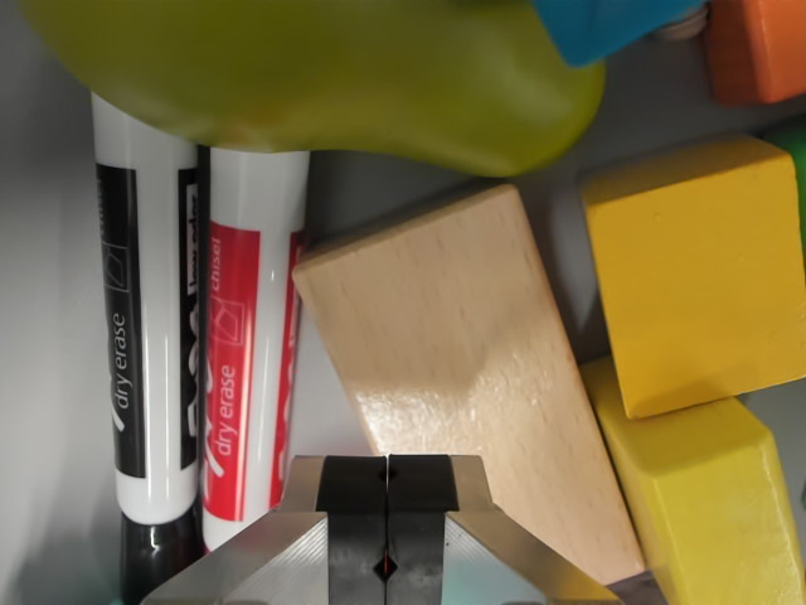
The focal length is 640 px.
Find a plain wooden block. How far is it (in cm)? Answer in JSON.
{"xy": [435, 309], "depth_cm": 12.1}
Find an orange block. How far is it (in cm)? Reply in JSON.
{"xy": [753, 37], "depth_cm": 10.8}
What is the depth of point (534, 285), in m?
0.119
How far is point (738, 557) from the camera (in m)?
0.112
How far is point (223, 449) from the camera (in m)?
0.135
